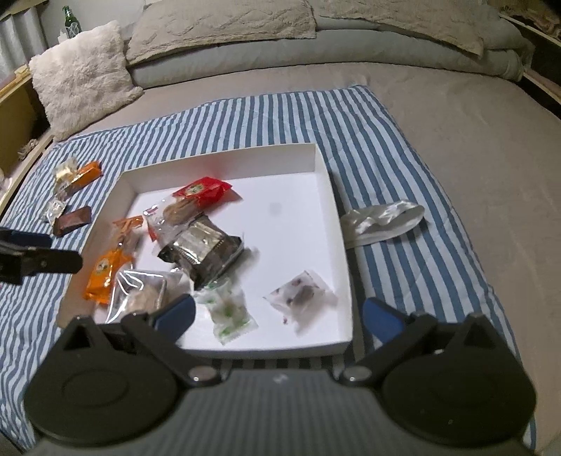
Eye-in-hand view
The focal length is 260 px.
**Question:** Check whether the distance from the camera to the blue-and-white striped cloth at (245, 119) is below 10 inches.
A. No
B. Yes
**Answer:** A

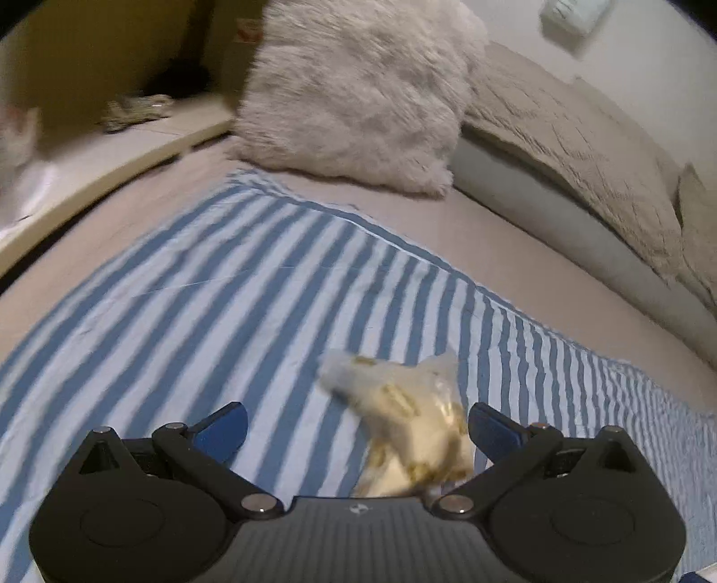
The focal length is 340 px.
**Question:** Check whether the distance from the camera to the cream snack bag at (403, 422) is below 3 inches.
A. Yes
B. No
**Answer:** B

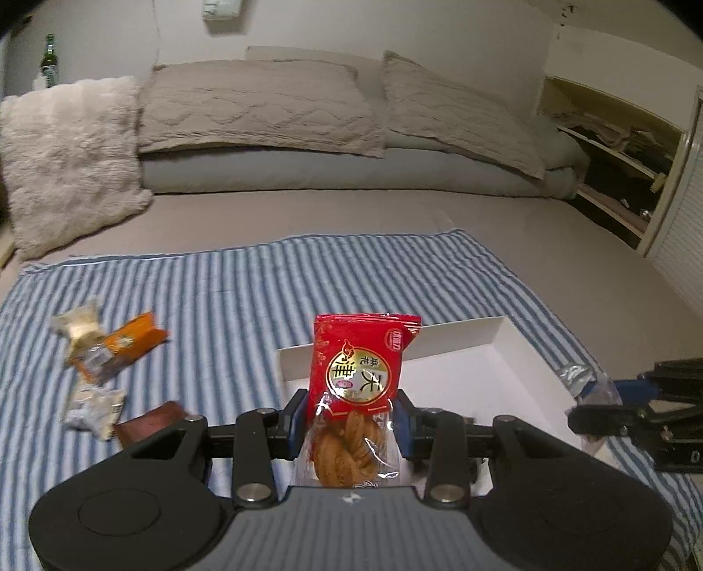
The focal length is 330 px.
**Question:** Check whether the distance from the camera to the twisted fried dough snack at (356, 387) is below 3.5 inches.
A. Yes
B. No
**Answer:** B

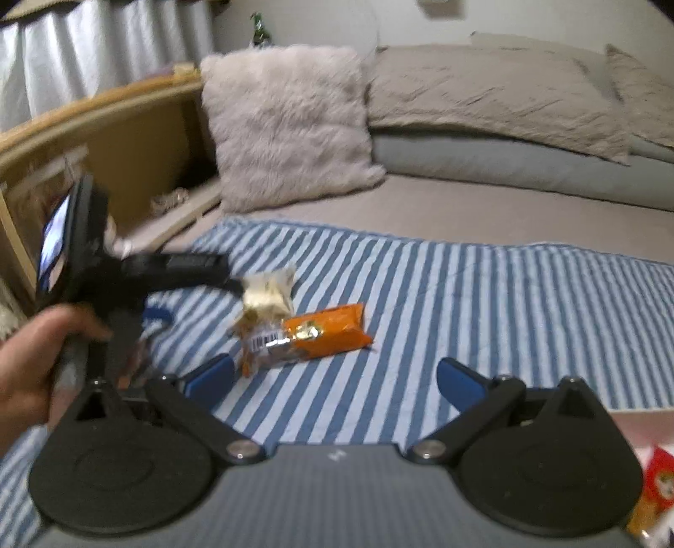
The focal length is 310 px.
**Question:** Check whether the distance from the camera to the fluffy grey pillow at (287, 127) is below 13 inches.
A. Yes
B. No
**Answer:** B

